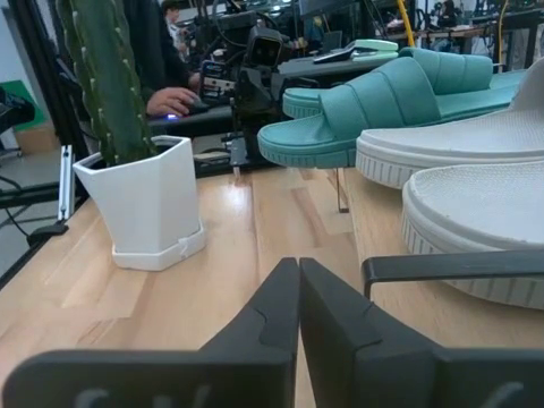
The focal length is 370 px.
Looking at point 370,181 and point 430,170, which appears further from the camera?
point 370,181

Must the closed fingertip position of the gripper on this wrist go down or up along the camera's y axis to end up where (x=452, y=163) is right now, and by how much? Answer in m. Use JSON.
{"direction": "up", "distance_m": 0.040}

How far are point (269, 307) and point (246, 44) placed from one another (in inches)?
23.30

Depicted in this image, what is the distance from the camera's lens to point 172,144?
0.490 metres

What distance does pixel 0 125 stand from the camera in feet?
2.639

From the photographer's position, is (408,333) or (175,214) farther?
(175,214)

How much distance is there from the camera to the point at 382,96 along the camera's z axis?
0.264 metres

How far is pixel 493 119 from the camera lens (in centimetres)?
24.9

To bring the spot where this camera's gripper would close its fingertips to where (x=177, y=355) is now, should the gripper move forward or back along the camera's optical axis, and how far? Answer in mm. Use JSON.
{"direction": "back", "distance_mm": 74}

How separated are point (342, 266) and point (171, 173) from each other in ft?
0.744

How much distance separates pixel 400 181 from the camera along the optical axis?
0.200 metres

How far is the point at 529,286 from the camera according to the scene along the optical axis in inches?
4.66

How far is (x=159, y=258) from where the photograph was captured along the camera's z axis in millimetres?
452

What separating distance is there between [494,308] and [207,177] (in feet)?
2.219

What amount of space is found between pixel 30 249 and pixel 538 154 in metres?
0.650

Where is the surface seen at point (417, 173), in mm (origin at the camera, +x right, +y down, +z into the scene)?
(67, -14, 169)

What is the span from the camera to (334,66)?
1025 mm

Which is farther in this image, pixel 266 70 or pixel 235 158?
pixel 235 158

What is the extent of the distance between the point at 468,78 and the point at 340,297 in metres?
0.350

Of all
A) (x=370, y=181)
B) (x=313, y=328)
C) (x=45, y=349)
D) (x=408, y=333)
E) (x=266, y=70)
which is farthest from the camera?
(x=266, y=70)

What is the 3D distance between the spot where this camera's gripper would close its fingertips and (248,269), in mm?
335

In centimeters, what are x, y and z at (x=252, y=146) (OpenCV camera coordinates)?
(-4.1, -11.6, 75.0)

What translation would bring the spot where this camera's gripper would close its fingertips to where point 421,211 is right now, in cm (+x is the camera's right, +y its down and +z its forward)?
(5.0, -1.7, 3.5)

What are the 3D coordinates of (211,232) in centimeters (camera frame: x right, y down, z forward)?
(-8.9, 4.2, 53.7)

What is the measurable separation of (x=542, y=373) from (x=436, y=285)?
116 mm

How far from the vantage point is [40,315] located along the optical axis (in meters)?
0.406

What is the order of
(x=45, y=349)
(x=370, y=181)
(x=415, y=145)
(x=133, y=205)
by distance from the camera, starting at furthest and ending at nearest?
(x=133, y=205), (x=45, y=349), (x=370, y=181), (x=415, y=145)
